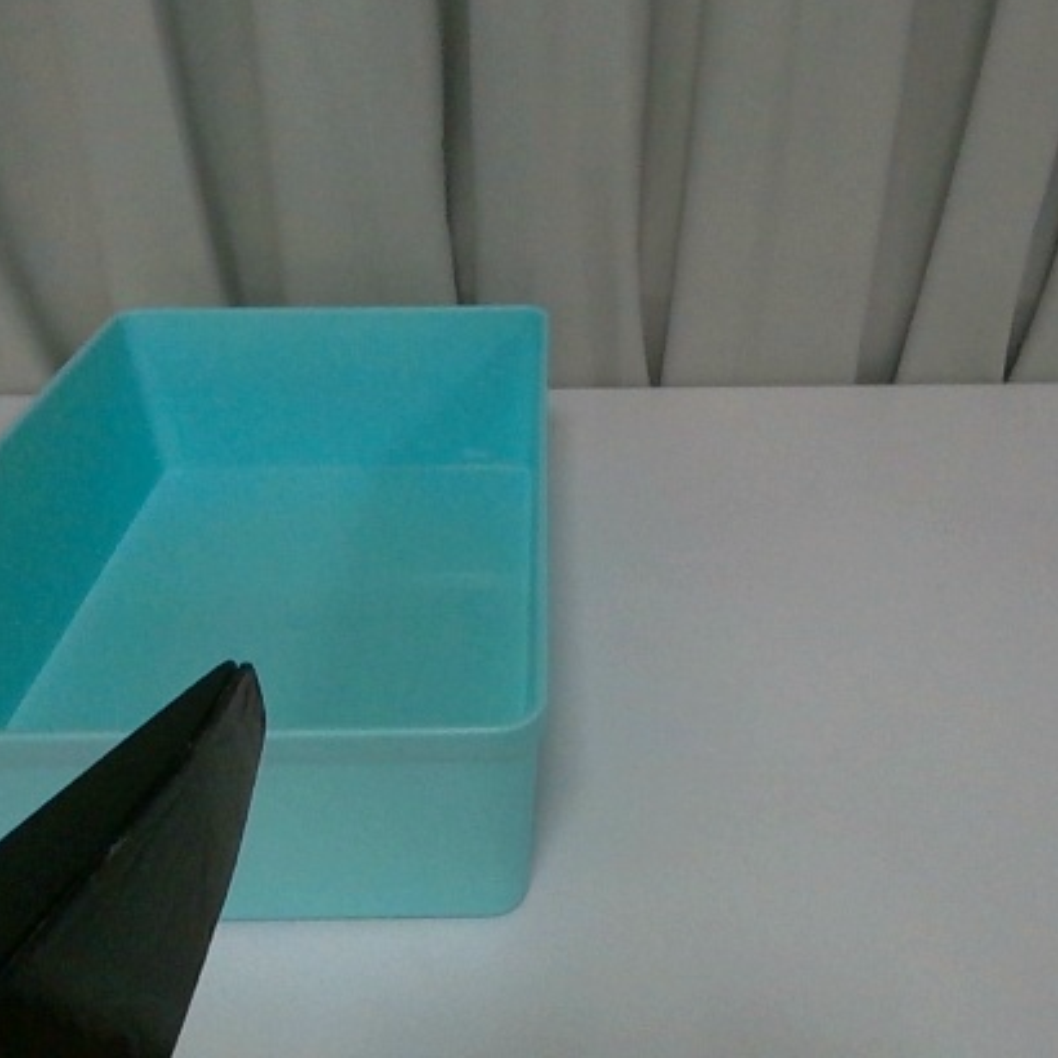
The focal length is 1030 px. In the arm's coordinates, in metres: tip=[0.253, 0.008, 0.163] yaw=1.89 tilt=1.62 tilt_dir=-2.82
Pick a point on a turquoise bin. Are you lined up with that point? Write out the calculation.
Turquoise bin: at (398, 814)
Going straight down, the gripper lands: below the image
Error right in the image ≈ -0.055 m
Error up in the image ≈ 0.142 m
Image right, in the arm's axes = (cos(yaw), sin(yaw)) = (cos(1.89), sin(1.89)) = (-0.314, 0.949)
Image up, in the arm's axes = (-sin(yaw), cos(yaw)) = (-0.949, -0.314)
Move = error right · image right + error up · image up = -0.055 · (-0.314, 0.949) + 0.142 · (-0.949, -0.314) = (-0.117, -0.097) m
Goal = tip + move = (0.253, 0.008) + (-0.117, -0.097) = (0.136, -0.089) m
Distance to move = √((-0.117)² + (-0.097)²) = 0.152 m
Lined up (within 0.02 m)? 0.152 ≥ 0.02, so no
